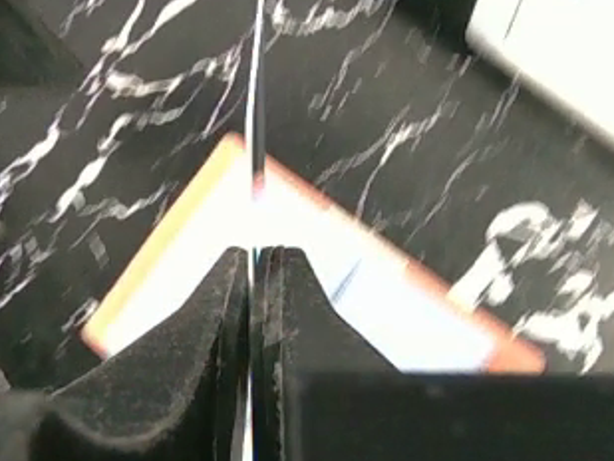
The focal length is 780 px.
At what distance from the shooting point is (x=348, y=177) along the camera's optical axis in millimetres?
309

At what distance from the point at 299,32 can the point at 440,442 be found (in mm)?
317

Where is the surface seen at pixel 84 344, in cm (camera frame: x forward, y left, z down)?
(33.6, 9.5, 4.8)

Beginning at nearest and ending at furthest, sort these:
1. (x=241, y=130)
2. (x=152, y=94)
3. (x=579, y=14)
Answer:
(x=579, y=14)
(x=241, y=130)
(x=152, y=94)

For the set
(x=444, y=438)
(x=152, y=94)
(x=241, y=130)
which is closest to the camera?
(x=444, y=438)

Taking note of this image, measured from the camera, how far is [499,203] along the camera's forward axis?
0.933 ft

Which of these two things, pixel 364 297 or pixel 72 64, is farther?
pixel 364 297

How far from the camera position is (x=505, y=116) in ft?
0.96

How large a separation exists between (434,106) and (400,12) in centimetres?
4.6

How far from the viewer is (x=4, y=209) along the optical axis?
0.37 metres

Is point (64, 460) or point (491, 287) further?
point (491, 287)

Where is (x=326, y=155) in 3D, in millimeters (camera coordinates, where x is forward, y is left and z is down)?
(315, -8, -30)

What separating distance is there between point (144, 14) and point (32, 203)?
0.343ft

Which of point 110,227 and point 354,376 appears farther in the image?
point 110,227

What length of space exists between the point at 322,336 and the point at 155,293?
23.2 cm

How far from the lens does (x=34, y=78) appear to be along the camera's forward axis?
254 mm

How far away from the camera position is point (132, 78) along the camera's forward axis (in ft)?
1.19

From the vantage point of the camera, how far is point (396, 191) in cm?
30.0

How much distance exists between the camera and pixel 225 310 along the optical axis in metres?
0.11

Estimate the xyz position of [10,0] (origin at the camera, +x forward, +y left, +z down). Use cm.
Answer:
(23.5, 9.1, -7.1)

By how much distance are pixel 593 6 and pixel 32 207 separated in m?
0.26

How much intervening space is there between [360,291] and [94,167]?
0.485ft

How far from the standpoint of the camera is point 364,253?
290mm
